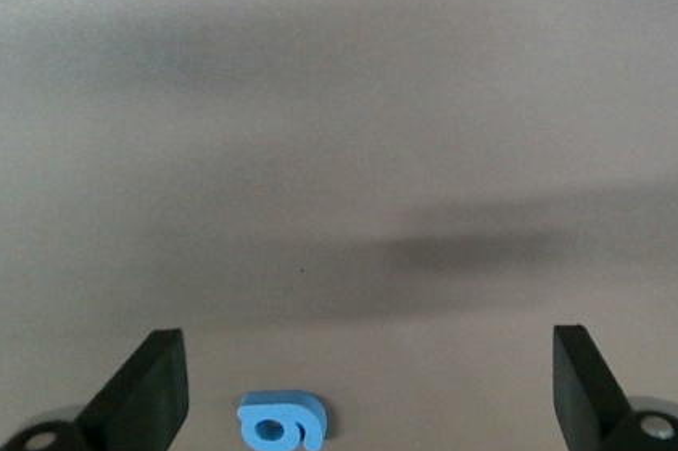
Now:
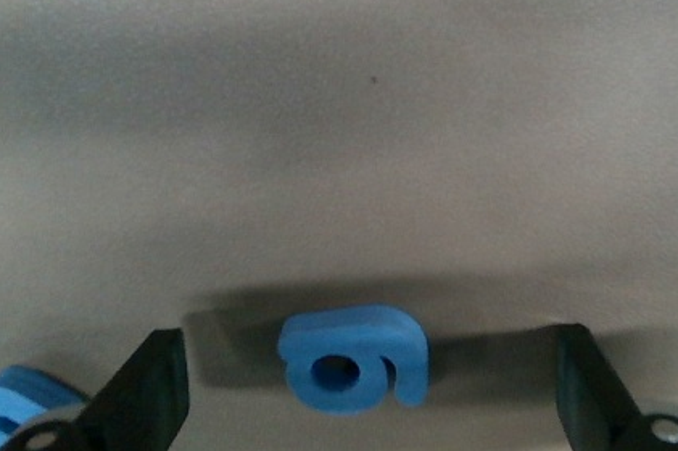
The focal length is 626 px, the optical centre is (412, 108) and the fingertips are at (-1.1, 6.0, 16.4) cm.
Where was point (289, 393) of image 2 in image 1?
[241, 437]
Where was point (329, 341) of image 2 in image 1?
[267, 411]
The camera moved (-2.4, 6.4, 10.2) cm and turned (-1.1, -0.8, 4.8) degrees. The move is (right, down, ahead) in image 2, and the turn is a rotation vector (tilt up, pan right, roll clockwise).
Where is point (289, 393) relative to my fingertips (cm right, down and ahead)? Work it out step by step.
Same point in image 1: (241, 437)
Lens distortion: too large to triangulate
Estimated depth ~ 15.2 cm
Right of the camera = (x - centre x) * depth / focal length = (289 - 412) * 15.2 / 626 = -3.0 cm
Down from the camera = (y - centre y) * depth / focal length = (393 - 108) * 15.2 / 626 = 6.9 cm
Offset = (right, down, depth) - fingertips = (-3.0, 6.9, 15.2) - (-1.1, 6.0, 16.4) = (-1.9, 0.9, -1.2) cm
If I closed now, would that point be between the fingertips? yes
